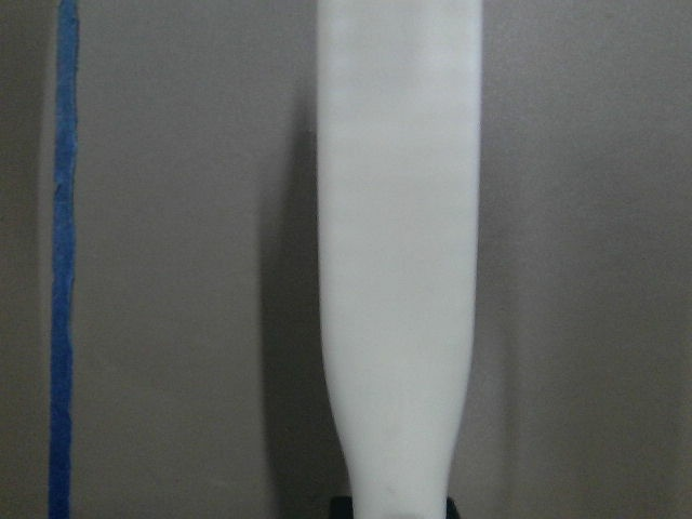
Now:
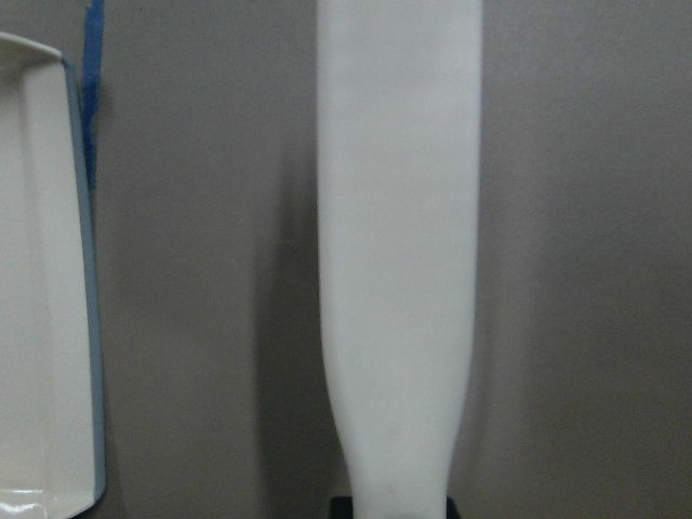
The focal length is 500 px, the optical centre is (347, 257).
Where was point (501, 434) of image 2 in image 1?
[559, 347]
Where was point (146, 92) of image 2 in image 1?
out of view
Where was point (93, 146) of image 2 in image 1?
[75, 22]
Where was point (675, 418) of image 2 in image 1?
out of view
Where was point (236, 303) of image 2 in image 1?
[249, 204]
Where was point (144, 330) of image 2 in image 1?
[141, 238]
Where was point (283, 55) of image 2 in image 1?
out of view
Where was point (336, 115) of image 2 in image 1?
moved
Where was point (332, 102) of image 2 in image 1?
moved
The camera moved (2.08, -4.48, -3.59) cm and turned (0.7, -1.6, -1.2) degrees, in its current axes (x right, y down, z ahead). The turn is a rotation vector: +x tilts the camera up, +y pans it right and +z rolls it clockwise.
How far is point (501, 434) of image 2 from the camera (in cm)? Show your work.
Match in image 1: (559, 347)
Lens distortion: small
Corrected for the turn = (559, 347) rotated by (-0.7, 1.6, 1.2) degrees = (574, 359)
Disparity in y = 359 - 434 = -75 px
Pixels from centre = 359 - 257 = 102 px
Depth = (focal length × move down - pixels from centre × move ahead) / disparity = (500 × (-4.48) - 102 × (-3.59)) / (-75) = (-2240 - (-366.18)) / (-75) = -1873.82 / (-75) = 25.0 cm
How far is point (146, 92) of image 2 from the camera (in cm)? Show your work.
Match in image 1: out of view, so can't triangulate
Depth ≈ 25.6 cm
